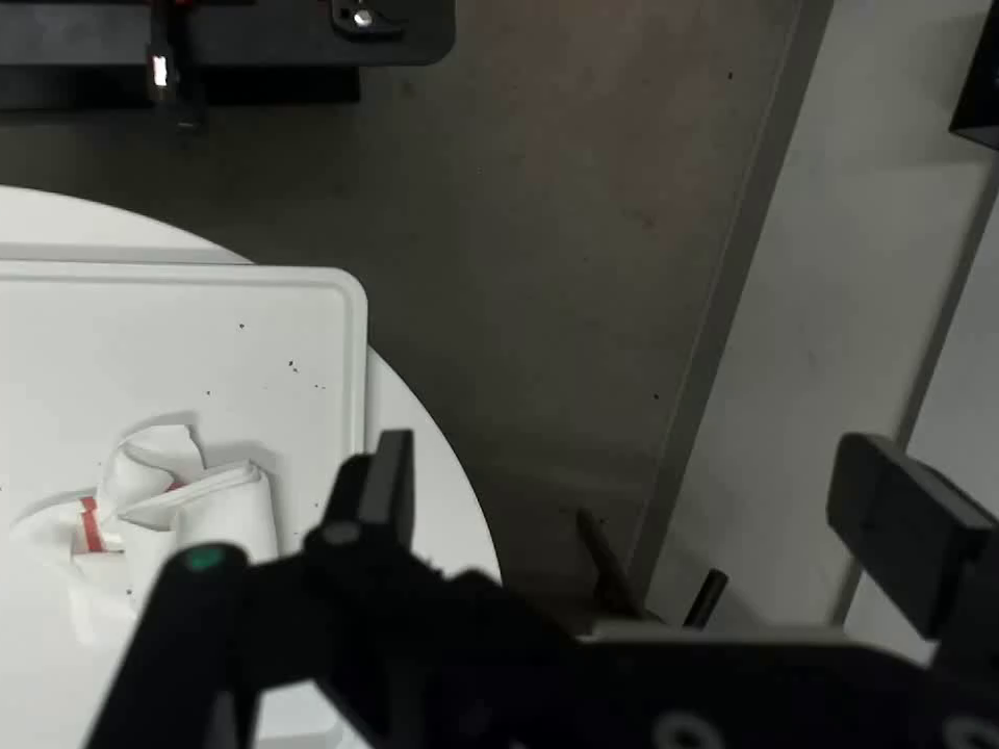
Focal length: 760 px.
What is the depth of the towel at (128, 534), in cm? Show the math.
Physical size ≈ 18.1 cm
Opposite edges: (57, 572), (258, 467)
Size in the image = √((258 − 57)² + (572 − 467)²) = 227 px
Depth = focal length × physical size / size in the image = 760 × 18.1 / 227 = 60.6 cm
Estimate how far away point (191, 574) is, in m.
0.106
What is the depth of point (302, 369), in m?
0.641
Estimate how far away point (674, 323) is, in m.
1.546
